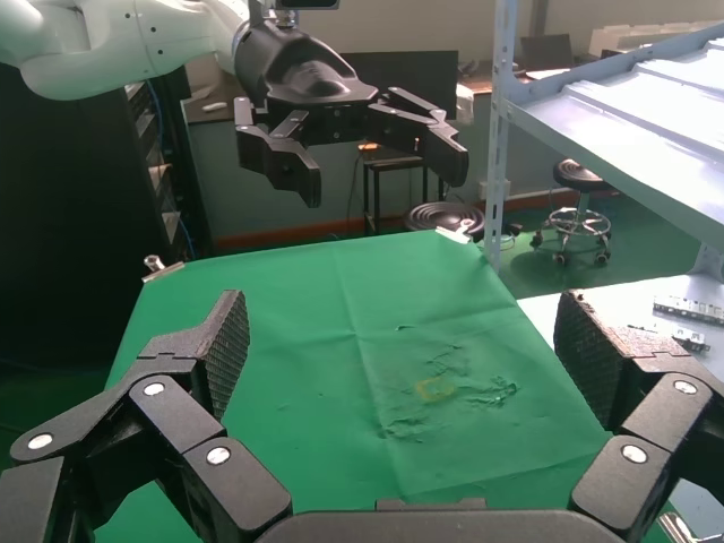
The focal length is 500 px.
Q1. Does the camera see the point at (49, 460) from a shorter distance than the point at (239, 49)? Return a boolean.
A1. True

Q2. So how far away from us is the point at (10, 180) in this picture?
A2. The depth is 1.427 m.

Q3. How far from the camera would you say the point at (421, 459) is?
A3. About 0.481 m from the camera.

